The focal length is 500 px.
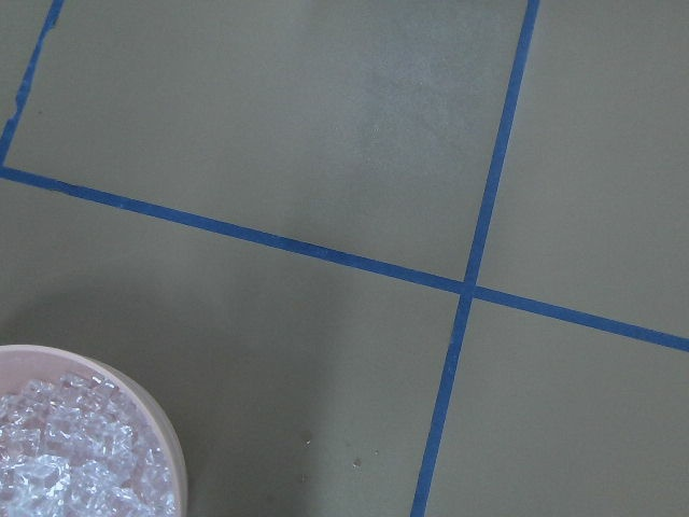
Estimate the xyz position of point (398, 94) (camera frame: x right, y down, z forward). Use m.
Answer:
(0.045, -0.139, 0.426)

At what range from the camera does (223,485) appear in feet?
1.25

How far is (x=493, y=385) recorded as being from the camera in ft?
1.29

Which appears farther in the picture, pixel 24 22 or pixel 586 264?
pixel 24 22

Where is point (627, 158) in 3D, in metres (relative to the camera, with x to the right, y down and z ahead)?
(0.237, -0.083, 0.419)

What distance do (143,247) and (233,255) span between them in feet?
0.24

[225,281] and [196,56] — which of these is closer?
[225,281]

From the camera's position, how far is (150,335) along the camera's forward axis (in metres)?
0.40

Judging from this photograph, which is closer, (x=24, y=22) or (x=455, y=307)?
(x=455, y=307)

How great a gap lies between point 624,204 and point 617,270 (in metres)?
0.06

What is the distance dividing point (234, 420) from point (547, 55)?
0.40 m

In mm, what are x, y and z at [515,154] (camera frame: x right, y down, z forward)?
(142, -86, 419)

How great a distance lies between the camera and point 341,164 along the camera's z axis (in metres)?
0.42

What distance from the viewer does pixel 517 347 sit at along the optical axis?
396 millimetres

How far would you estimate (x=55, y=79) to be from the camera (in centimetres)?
42.6

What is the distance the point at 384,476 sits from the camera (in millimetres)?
382

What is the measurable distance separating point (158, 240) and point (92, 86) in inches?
5.84

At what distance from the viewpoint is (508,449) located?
0.39m

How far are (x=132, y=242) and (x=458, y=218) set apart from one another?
26.7cm

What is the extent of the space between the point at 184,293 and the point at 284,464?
0.509 feet

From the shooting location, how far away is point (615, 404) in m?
0.39
